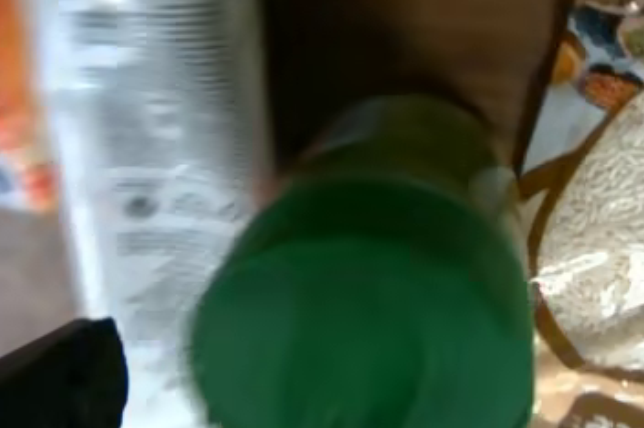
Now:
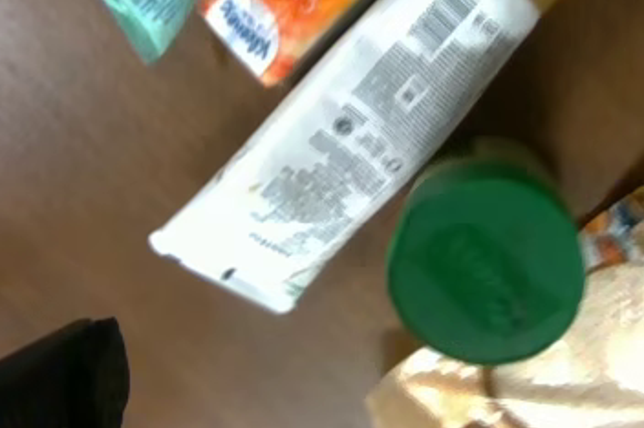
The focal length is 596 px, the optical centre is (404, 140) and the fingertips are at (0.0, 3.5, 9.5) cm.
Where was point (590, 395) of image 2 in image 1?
out of view
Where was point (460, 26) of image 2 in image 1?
out of view
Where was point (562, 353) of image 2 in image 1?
[635, 257]
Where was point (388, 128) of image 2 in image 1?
[184, 173]
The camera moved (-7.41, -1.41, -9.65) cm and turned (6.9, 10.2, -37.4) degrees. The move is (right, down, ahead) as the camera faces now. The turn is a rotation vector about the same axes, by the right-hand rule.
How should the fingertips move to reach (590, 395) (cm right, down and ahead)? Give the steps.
Match in image 1: out of view, so can't triangulate
Depth by eye ~ 27.3 cm
Right of the camera = (x - centre x) * depth / focal length = (590 - 404) * 27.3 / 596 = 8.5 cm
Down from the camera = (y - centre y) * depth / focal length = (395 - 140) * 27.3 / 596 = 11.7 cm
From the fingertips = (right, down, depth) - fingertips = (8.5, 11.7, 27.3) - (0.0, 3.5, 9.5) = (8.5, 8.2, 17.8) cm
Between the fingers? no
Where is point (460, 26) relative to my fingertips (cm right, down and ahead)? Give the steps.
Match in image 1: out of view, so can't triangulate
Depth by eye ~ 22.0 cm
Right of the camera = (x - centre x) * depth / focal length = (460 - 404) * 22.0 / 596 = 2.1 cm
Down from the camera = (y - centre y) * depth / focal length = (26 - 140) * 22.0 / 596 = -4.2 cm
From the fingertips = (right, down, depth) - fingertips = (2.1, -4.2, 22.0) - (0.0, 3.5, 9.5) = (2.1, -7.7, 12.5) cm
Between the fingers? no
